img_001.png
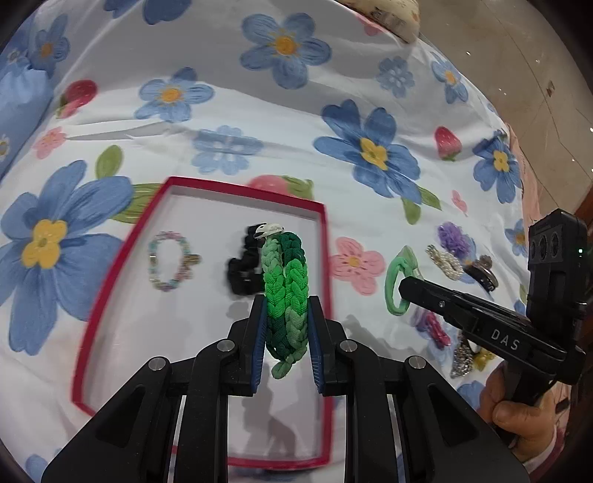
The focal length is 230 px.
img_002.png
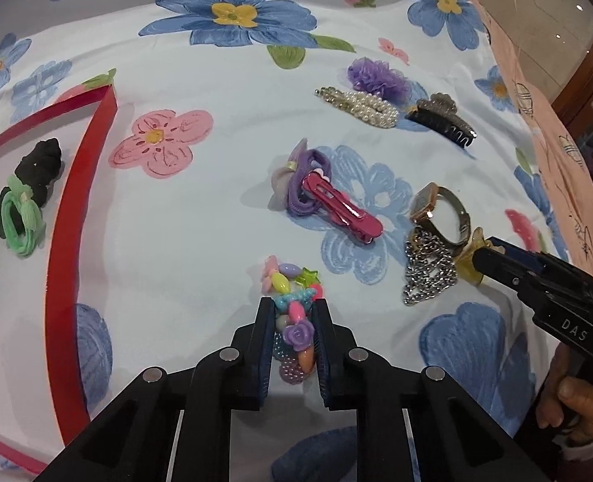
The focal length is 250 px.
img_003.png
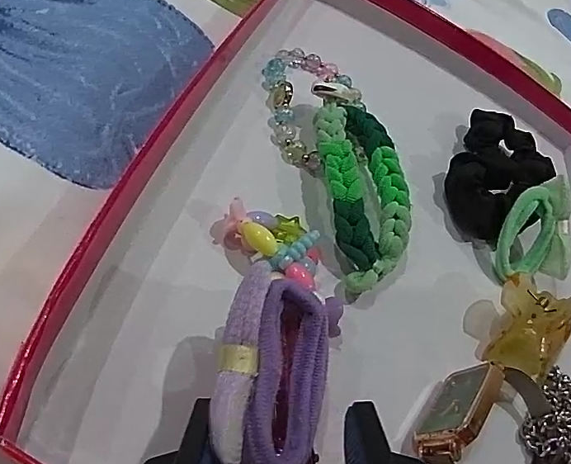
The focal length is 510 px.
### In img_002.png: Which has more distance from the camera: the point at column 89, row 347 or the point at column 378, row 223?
point at column 378, row 223

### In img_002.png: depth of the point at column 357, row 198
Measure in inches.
6.9

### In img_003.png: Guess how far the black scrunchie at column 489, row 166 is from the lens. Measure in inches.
8.5

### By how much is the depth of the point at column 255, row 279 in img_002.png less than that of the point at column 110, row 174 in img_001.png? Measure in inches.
4.4

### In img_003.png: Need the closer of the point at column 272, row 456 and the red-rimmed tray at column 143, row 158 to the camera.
point at column 272, row 456

